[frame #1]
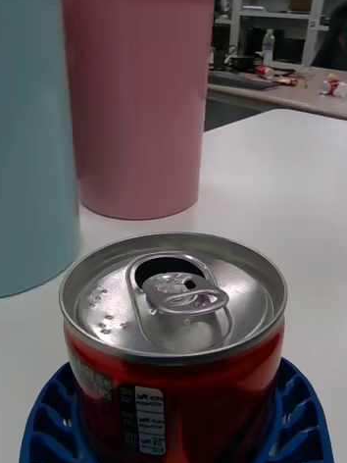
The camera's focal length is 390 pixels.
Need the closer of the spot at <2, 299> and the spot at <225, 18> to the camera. spot at <2, 299>
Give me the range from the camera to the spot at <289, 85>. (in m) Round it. 1.75
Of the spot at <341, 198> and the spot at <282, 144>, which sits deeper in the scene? spot at <282, 144>
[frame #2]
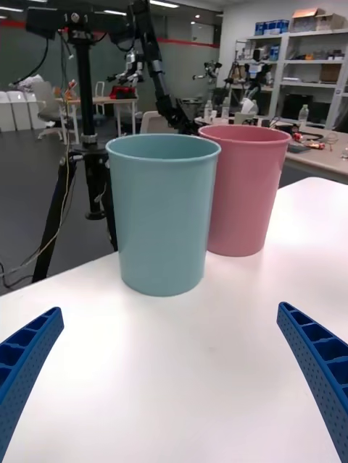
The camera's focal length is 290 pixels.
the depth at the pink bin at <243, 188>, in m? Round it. 0.48
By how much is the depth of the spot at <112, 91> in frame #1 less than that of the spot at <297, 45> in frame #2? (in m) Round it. 5.98
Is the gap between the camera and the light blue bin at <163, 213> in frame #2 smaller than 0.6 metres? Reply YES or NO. YES
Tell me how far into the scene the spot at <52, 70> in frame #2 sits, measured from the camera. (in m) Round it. 6.18
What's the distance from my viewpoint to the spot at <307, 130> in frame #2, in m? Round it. 2.37
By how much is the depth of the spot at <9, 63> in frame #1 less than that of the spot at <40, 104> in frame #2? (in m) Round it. 5.31
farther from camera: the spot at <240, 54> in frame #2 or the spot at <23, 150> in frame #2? spot at <240, 54> in frame #2
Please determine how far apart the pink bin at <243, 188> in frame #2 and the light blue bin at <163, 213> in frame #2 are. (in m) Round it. 0.18
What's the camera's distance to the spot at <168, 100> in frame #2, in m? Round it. 0.69
